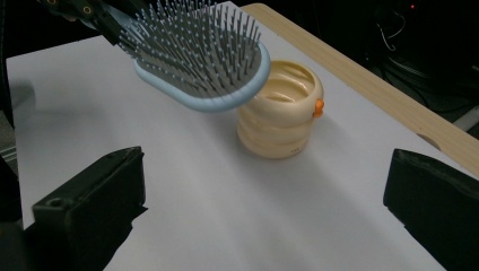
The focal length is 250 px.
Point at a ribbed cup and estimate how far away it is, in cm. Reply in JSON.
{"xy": [279, 110], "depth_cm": 26.3}
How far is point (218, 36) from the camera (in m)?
0.19
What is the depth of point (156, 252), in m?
0.26
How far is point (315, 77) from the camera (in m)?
0.29
